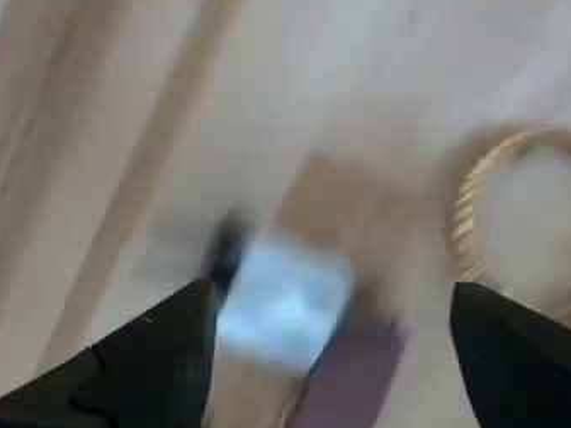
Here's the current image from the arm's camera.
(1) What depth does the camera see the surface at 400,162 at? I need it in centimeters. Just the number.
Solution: 15.6
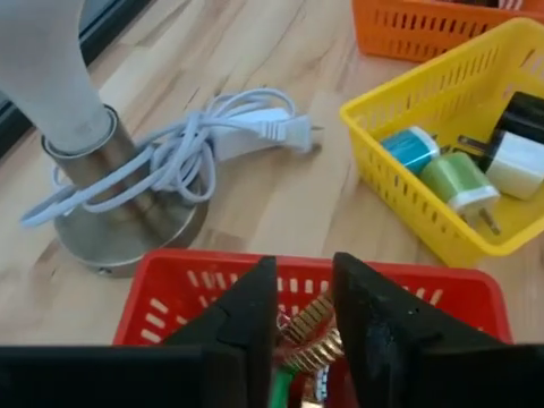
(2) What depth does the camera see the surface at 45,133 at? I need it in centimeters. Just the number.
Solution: 17.5
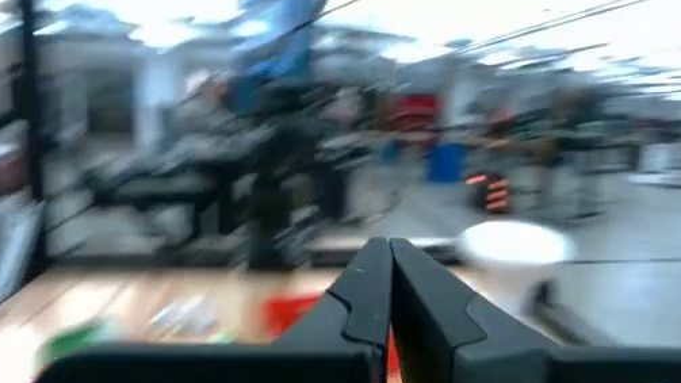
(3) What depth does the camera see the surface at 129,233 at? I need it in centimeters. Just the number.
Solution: 86.0
